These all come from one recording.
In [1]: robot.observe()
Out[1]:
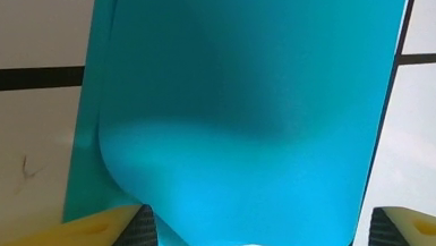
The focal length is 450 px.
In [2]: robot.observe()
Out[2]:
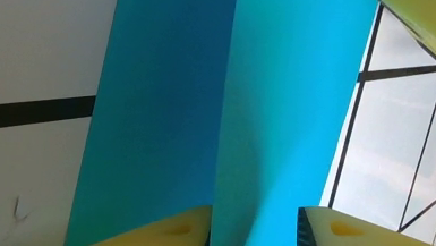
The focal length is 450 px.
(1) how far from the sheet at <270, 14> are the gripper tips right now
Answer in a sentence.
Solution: Measured at the fingertips, my distance to the sheet at <270, 14> is 0.045 metres.
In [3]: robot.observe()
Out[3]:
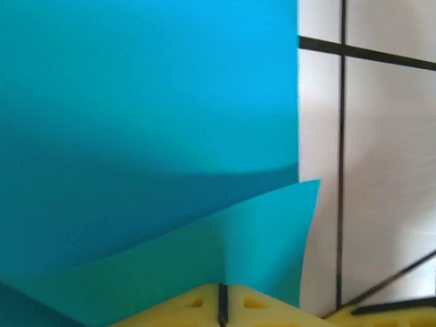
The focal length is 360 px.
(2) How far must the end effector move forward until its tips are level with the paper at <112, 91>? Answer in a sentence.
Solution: Looking down the gripper's axis, the fingertips are behind the paper at <112, 91> by 0.007 metres.
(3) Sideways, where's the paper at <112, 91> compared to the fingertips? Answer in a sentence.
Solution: Measured left/right from the fingertips, the paper at <112, 91> sits 0.024 metres to the left.
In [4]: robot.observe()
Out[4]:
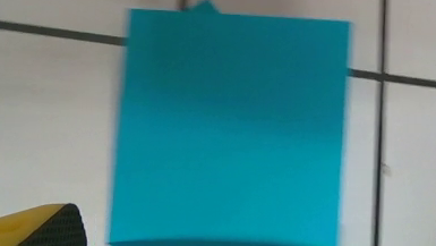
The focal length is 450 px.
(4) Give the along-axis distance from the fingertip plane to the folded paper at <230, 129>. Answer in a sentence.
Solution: Moving straight along its axis, the tool tip reaches the level of the folded paper at <230, 129> after 0.083 metres.
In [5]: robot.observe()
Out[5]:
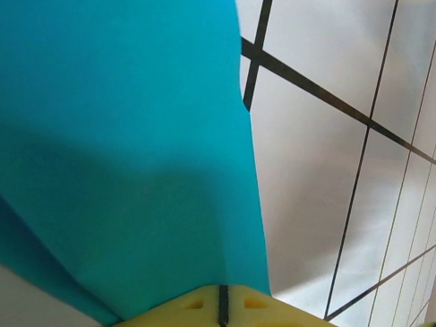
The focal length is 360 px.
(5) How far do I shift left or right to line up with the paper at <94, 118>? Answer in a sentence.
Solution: Lining my fingers up with the paper at <94, 118> takes a sideways move of 0.022 metres to the left.
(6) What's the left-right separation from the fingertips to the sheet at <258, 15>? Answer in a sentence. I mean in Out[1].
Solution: Compared with the fingertips, the sheet at <258, 15> sits off to the side by 0.001 metres to the left.
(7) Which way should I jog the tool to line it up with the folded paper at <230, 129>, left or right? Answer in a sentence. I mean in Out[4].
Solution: Relative to my fingers, the folded paper at <230, 129> is on my left.
